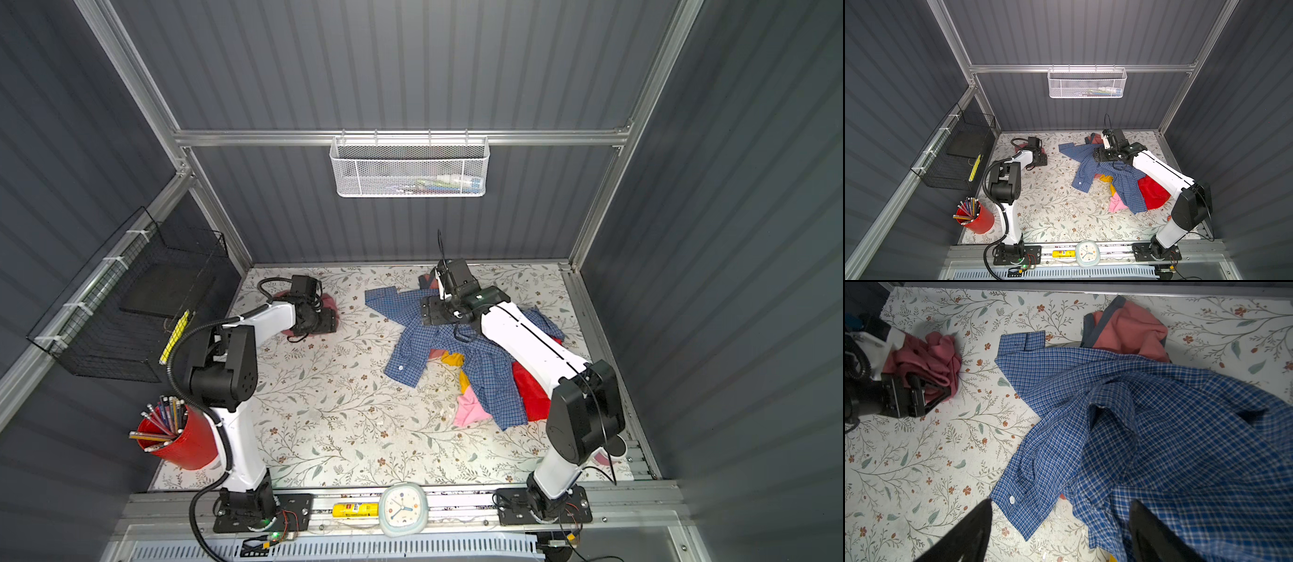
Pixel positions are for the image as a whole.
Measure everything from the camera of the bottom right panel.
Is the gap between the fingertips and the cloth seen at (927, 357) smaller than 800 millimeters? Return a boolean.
true
